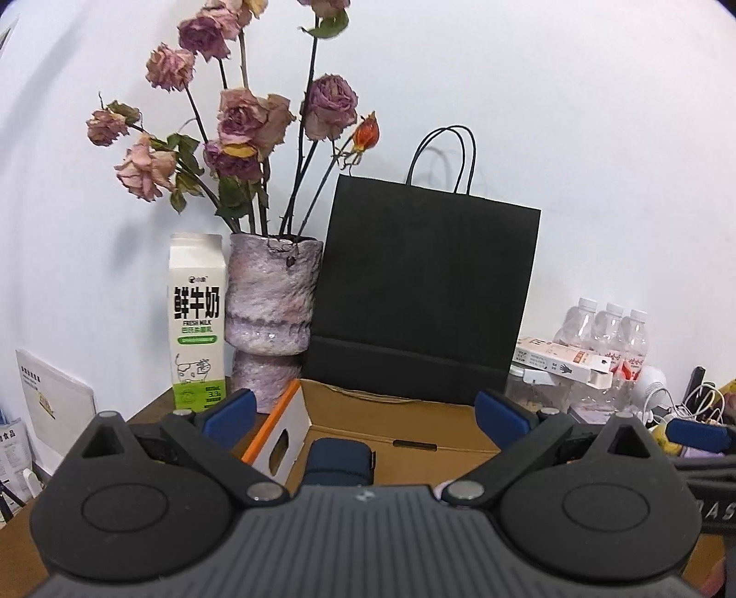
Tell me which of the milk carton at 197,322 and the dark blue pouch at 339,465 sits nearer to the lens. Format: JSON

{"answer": "dark blue pouch"}

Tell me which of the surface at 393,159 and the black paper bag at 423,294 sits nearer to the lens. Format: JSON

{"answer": "black paper bag at 423,294"}

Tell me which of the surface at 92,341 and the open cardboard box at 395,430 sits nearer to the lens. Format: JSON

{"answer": "open cardboard box at 395,430"}

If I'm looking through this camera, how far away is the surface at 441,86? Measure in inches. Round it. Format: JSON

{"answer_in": 18}

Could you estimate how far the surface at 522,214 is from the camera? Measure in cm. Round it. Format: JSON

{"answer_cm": 36}

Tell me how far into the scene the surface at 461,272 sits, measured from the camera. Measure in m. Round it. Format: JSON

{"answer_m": 0.39}

